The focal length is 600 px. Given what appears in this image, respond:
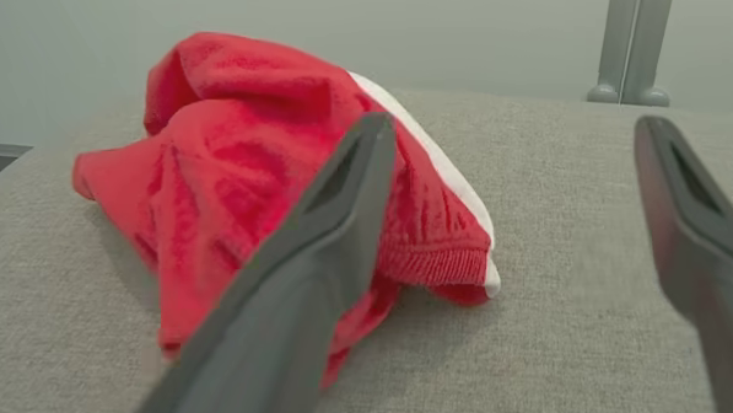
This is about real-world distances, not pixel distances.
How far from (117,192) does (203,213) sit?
0.279 ft

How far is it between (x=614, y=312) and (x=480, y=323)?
5.9 cm

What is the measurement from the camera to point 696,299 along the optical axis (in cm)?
7.4

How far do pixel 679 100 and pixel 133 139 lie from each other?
0.606m

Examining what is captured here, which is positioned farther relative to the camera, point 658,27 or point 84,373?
point 658,27

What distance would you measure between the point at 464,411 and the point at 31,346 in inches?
7.04

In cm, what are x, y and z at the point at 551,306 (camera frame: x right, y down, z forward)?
(8.1, 4.4, 26.4)

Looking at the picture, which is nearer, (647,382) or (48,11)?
(647,382)

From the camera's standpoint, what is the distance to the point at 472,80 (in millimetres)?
746

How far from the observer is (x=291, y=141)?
0.198 m

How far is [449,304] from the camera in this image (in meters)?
0.271

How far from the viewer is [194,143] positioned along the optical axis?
20.9 cm

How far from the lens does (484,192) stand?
1.090 ft

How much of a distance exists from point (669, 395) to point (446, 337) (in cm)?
9.0

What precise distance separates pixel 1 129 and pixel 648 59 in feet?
2.968

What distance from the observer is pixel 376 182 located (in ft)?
0.311

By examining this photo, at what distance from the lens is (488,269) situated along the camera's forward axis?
0.836 ft

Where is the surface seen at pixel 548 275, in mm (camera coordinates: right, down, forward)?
(84, 33, 278)

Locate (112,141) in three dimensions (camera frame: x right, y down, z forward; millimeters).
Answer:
(-160, -44, 424)

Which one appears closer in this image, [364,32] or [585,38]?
[585,38]

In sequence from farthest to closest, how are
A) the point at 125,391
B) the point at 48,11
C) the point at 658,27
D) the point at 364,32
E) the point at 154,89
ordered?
the point at 48,11, the point at 364,32, the point at 658,27, the point at 154,89, the point at 125,391

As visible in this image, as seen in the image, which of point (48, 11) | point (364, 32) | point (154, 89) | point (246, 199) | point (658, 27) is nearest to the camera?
point (246, 199)

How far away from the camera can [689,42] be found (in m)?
0.648
